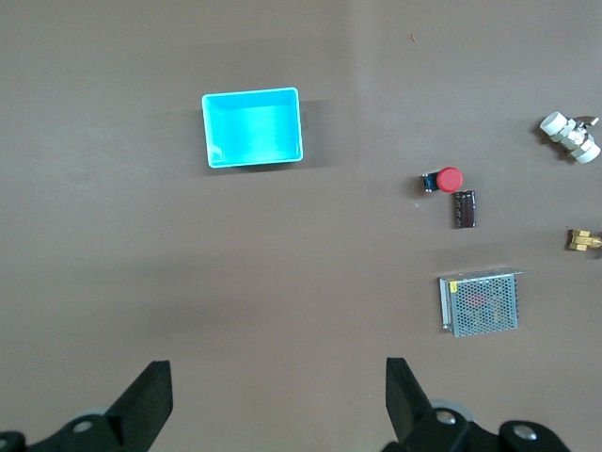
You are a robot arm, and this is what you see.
Distance of the spot at pixel [241, 417] from camera < 0.3 metres? Return a boolean. False
Distance of the cyan box at [252, 126] from camera < 1 metre? Return a boolean. True
Distance of the spot at pixel [504, 20] from camera < 0.4 metres? Return a boolean. False
Distance of the spot at pixel [574, 40] from camera < 0.3 metres? Return a boolean. False
Distance of the spot at pixel [124, 80] from camera < 1 metre? Return a boolean. True
Distance of the spot at pixel [503, 200] from camera < 0.3 metres? Return a boolean. False
I'd like the distance from the camera to the spot at pixel [114, 247]. 0.637 metres
Would you say the spot at pixel [105, 320] lies more than 0.3 metres from where the camera is? Return a boolean. True
